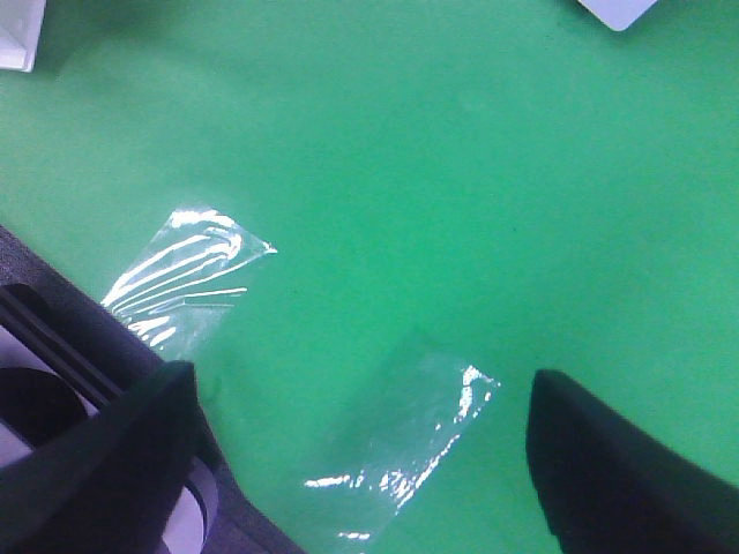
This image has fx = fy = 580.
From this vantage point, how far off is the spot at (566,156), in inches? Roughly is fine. I'd say 13 in.
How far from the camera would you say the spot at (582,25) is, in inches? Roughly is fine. Roughly 14 in from the viewpoint.
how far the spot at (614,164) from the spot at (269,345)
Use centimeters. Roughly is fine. About 22 cm, straight-line.
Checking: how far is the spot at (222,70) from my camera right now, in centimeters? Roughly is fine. Maybe 32 cm.
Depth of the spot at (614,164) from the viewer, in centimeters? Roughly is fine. It's about 34 cm away.
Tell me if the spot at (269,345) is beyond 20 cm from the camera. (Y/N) Y
